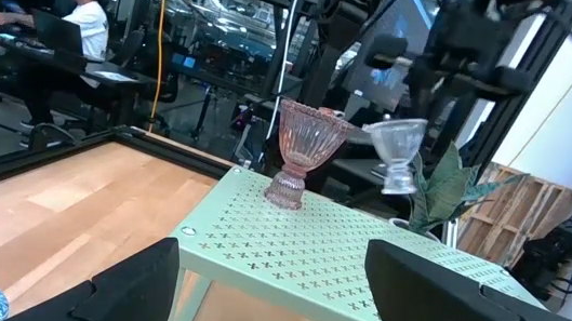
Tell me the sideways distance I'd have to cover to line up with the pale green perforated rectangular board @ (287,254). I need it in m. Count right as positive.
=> 0.022
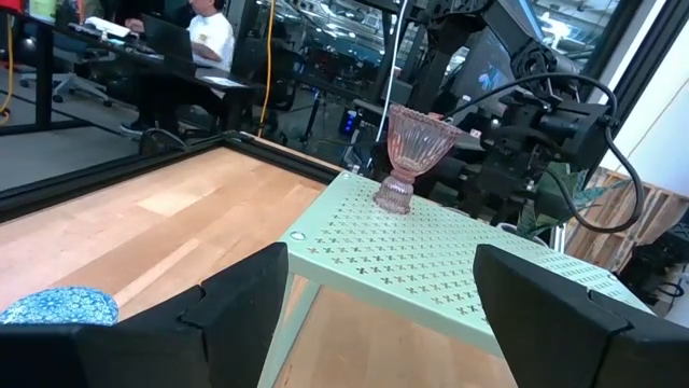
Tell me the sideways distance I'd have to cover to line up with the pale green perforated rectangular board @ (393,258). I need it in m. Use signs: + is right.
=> 0.021
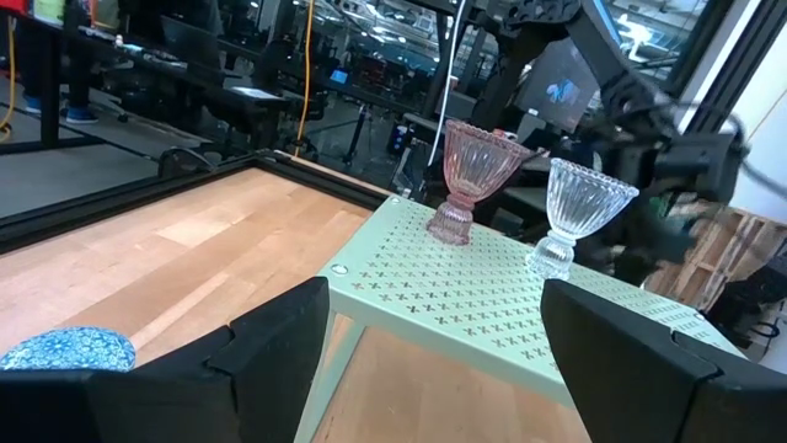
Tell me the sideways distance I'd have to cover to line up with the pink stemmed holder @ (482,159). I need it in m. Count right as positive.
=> 0.052
